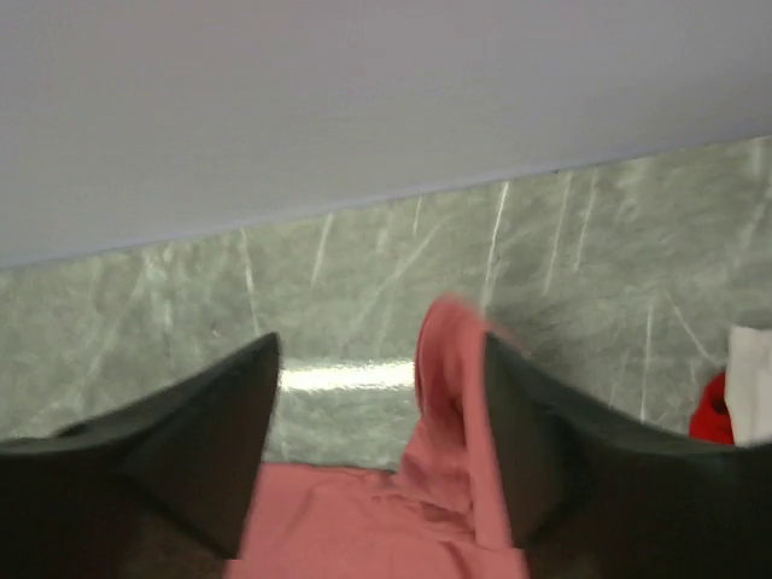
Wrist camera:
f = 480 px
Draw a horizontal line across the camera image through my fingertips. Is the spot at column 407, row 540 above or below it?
Below.

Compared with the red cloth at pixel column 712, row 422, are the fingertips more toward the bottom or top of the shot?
Top.

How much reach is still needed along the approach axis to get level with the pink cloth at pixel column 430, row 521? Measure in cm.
Approximately 1 cm.

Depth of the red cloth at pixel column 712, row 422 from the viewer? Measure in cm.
Approximately 28 cm.

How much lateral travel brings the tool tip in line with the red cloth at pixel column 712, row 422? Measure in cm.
19 cm right.

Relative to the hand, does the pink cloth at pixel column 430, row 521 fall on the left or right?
Right.

